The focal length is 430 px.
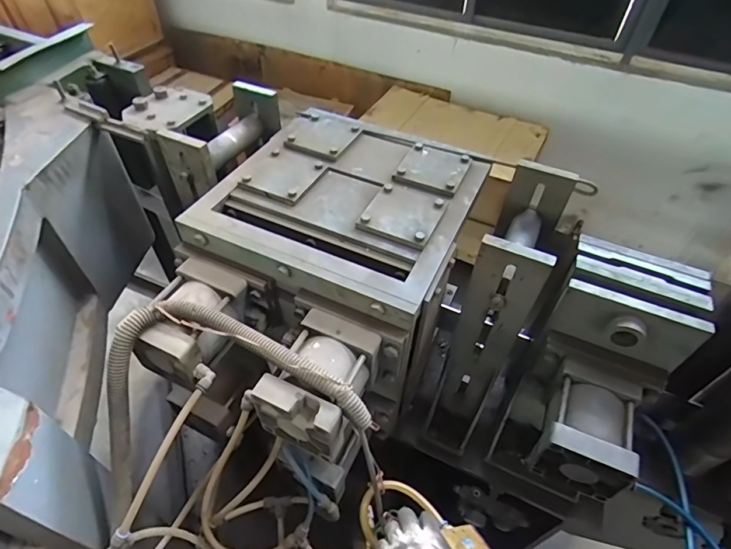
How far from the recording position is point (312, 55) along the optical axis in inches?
69.64

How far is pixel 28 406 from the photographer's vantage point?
0.615 metres

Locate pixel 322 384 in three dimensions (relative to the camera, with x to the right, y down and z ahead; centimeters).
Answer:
(-6.3, 15.8, 62.6)

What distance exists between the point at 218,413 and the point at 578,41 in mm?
1108

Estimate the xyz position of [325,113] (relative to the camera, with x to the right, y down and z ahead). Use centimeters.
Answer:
(-8.8, -35.6, 95.7)

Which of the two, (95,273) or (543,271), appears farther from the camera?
(95,273)

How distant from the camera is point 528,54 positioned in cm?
107.2

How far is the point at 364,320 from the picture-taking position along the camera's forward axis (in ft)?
2.368

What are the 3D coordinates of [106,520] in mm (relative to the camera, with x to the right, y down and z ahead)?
(-459, 435, 767)

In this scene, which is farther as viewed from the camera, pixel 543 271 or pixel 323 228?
pixel 323 228

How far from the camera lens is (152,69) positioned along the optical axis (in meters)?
2.019

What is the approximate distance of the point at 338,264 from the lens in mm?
741

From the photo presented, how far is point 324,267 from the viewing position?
733mm

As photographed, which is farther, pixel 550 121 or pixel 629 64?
pixel 550 121

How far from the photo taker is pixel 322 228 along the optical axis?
79.6 cm

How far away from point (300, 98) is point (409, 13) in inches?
24.82

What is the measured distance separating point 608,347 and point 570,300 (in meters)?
0.115

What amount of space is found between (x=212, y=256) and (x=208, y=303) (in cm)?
10.7

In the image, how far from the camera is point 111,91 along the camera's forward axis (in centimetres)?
106.2

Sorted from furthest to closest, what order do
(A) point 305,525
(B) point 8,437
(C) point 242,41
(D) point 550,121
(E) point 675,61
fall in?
(C) point 242,41 > (D) point 550,121 > (E) point 675,61 > (A) point 305,525 > (B) point 8,437

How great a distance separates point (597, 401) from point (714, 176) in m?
0.914

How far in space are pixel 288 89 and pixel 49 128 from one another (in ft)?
3.745

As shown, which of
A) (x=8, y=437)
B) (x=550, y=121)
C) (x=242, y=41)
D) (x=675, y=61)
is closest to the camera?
(x=8, y=437)
